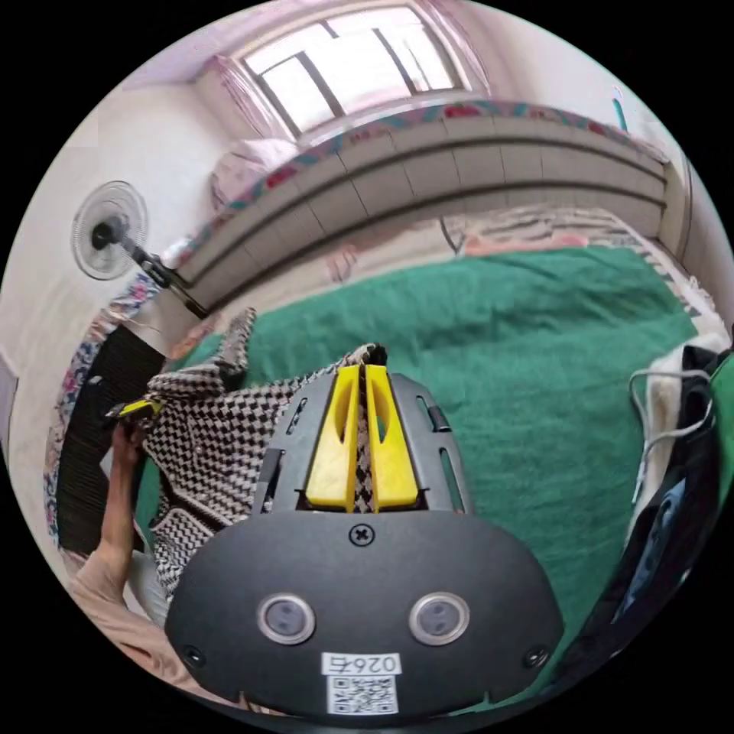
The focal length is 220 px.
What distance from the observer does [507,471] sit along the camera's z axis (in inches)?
8.17

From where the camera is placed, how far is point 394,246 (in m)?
0.559

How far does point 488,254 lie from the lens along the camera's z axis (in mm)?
375

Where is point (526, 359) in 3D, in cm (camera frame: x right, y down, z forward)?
(22.4, -1.7, 26.3)

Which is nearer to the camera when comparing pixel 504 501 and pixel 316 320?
pixel 504 501

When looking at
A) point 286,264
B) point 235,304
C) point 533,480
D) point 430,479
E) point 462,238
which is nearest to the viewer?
point 430,479

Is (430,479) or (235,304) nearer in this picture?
(430,479)

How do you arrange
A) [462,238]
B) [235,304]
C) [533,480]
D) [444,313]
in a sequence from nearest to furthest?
[533,480] → [444,313] → [462,238] → [235,304]

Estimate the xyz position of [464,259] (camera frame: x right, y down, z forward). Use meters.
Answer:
(0.197, -0.236, 0.395)

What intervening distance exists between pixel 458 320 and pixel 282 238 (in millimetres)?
1241

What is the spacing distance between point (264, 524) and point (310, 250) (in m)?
1.412

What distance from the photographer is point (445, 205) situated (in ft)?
2.999

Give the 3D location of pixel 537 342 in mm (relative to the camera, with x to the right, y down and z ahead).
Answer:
(252, -43, 266)

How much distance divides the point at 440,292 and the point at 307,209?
3.470 ft

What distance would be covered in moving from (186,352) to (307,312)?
2.759ft

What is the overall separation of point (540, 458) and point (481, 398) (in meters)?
0.111

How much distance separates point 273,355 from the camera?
1.612ft

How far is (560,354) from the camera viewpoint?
0.790 ft

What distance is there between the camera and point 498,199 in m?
0.829

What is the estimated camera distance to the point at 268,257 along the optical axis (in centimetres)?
118.6

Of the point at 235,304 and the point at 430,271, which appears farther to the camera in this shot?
the point at 235,304

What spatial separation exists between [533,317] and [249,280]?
1.629m

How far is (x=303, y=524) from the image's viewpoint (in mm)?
46
